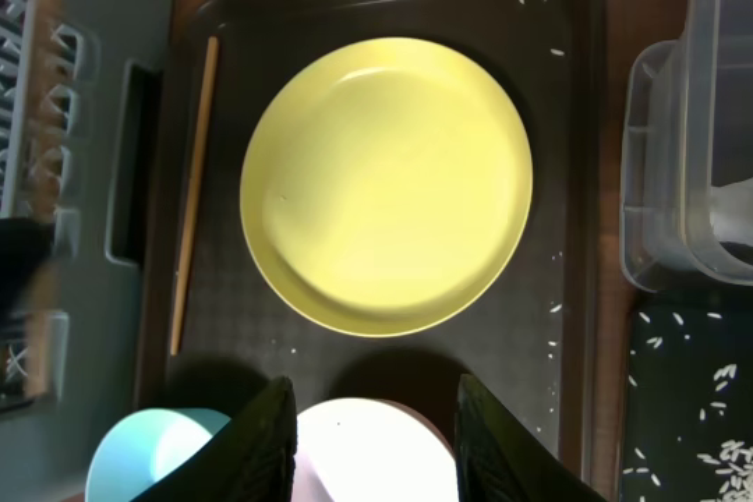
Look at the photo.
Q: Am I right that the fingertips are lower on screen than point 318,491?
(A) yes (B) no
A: (B)
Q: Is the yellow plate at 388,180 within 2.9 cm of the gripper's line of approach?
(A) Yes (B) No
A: (A)
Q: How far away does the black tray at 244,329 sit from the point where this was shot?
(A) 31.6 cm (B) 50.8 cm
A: (A)
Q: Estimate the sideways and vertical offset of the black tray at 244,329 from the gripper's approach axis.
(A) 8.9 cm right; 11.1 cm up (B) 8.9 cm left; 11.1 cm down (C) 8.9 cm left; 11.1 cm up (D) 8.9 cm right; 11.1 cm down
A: (B)
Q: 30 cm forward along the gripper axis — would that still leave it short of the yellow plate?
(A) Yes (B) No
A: (B)
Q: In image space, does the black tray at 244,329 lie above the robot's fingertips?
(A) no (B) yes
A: (B)
